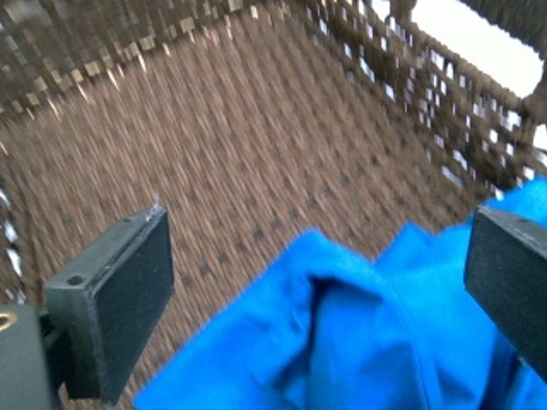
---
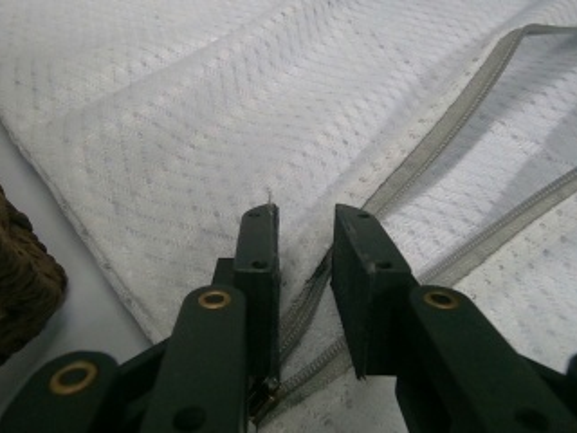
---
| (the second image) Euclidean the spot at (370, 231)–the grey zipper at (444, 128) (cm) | 7.0 |
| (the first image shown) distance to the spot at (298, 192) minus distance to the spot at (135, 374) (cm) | 4.2 |
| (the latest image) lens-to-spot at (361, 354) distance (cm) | 7.7 |
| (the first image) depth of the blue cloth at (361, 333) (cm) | 9.7 |
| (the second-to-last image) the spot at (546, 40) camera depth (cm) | 14.6 |
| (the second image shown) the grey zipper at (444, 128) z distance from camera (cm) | 13.7 |
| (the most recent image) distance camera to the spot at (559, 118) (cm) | 15.0 |
